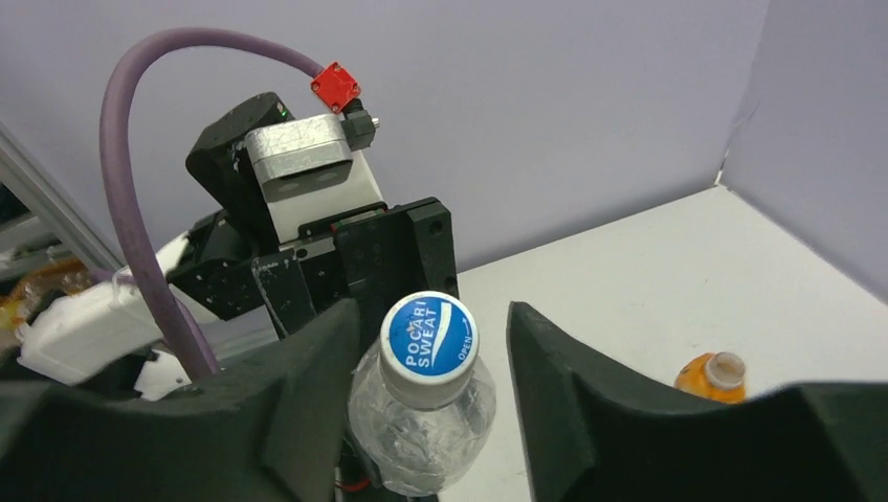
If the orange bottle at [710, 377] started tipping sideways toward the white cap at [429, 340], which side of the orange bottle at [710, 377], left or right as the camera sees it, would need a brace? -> left
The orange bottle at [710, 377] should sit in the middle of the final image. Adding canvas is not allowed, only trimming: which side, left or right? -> left
